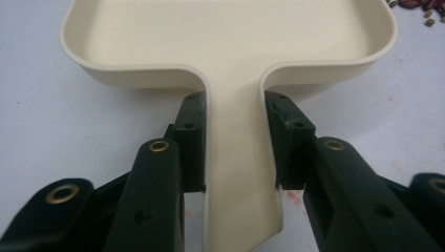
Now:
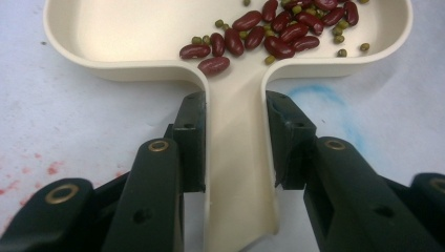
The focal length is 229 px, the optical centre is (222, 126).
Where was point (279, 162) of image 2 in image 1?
on the gripper
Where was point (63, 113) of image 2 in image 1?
hidden
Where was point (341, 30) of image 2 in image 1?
out of view
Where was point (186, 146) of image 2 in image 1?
on the gripper
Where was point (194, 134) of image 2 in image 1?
on the gripper
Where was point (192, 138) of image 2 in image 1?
on the gripper
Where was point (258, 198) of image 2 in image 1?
moved
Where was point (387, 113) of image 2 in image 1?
out of view
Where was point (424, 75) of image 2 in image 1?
out of view
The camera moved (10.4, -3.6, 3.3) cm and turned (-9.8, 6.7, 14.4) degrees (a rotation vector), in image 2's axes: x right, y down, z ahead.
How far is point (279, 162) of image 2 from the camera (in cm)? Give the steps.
Same point in image 1: it moves with the camera, so can't triangulate
Depth by eye ≈ 7.8 cm
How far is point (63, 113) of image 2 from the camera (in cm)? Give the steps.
Same point in image 1: hidden, so can't triangulate
Depth by eye ≈ 11.6 cm
